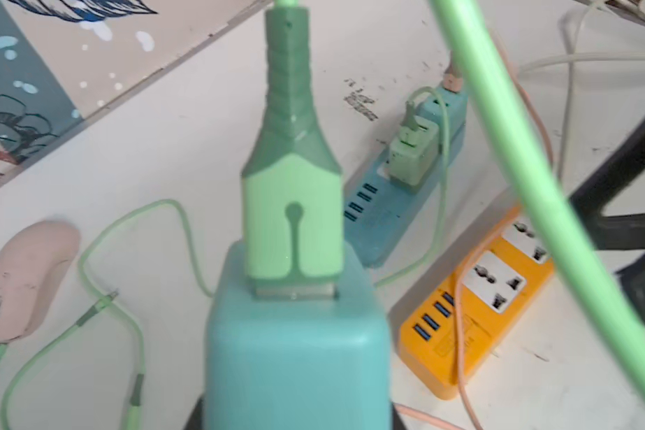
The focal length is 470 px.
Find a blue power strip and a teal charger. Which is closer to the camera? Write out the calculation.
Blue power strip: pixel (381, 207), depth: about 39.1 cm
Teal charger: pixel (302, 338), depth: about 5.9 cm
Depths: 5.9 < 39.1
Closer to the camera: teal charger
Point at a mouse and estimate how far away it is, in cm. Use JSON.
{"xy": [26, 271], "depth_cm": 39.7}
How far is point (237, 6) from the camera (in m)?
0.675
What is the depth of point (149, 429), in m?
0.340
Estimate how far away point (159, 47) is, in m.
0.618
